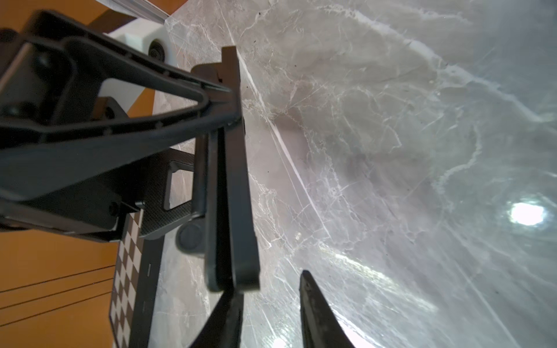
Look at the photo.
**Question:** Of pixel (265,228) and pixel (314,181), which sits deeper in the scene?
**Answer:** pixel (265,228)

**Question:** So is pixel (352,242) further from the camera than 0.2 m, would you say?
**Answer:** no

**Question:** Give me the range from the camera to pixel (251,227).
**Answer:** ~0.066 m

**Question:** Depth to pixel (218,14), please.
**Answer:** ~0.318 m

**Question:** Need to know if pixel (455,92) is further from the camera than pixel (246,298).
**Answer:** no

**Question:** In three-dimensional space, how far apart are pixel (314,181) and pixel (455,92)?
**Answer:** ~0.112 m

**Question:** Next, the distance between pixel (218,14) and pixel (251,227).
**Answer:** ~0.367 m

